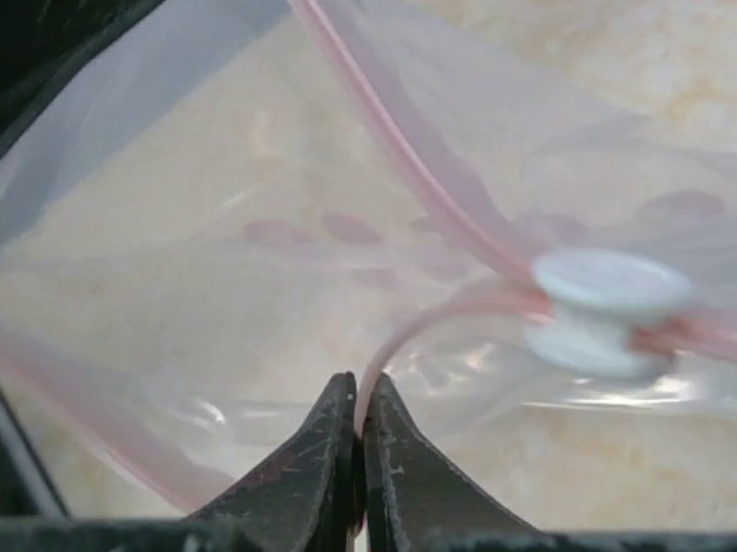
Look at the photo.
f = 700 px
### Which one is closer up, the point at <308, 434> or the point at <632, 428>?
point at <308, 434>

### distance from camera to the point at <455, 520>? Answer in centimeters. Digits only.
7.6

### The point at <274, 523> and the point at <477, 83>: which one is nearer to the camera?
point at <274, 523>

